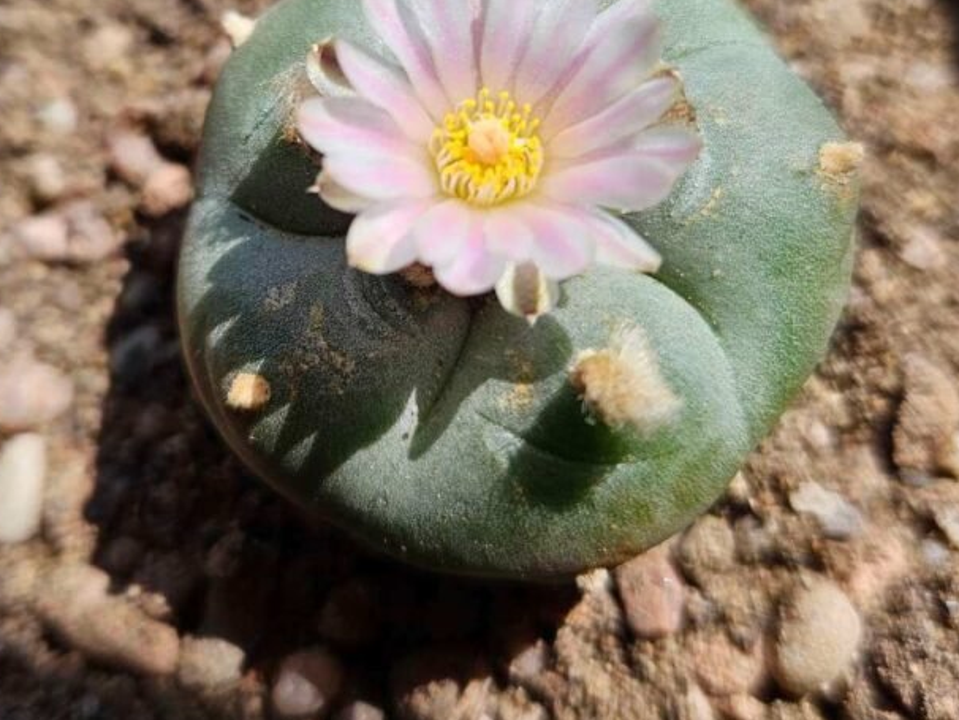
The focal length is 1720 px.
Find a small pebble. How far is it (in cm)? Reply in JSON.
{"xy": [105, 622], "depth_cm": 12.9}
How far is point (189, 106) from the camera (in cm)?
15.2
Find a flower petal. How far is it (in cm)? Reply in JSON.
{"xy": [513, 8], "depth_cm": 10.6}
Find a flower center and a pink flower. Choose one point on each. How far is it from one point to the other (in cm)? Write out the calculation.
Flower center: pixel (488, 149), depth: about 10.6 cm
Pink flower: pixel (500, 125), depth: about 10.6 cm
Gap in the image plane: about 0.2 cm
Depth gap = 10.6 - 10.6 = 0.0 cm
Total distance = sqrt(gap in the image plane^2 + depth gap^2) = sqrt(0.2^2 + 0.0^2) = 0.2 cm
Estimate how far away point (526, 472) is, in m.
0.107
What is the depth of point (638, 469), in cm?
10.8
